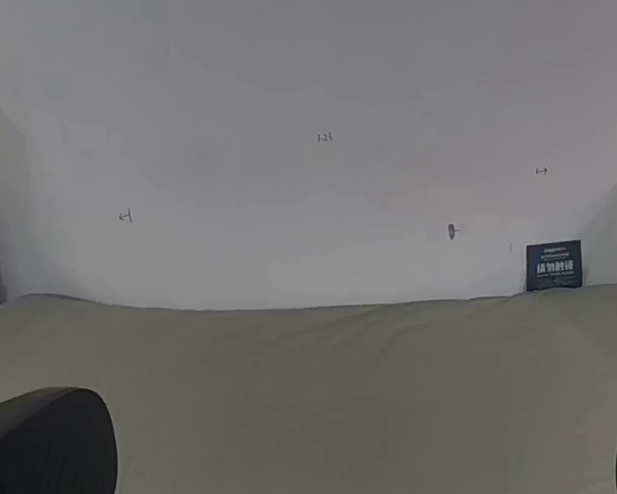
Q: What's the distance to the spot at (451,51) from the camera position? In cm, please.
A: 109.9
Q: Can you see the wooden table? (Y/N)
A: N
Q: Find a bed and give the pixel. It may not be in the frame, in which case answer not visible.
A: (353,389)
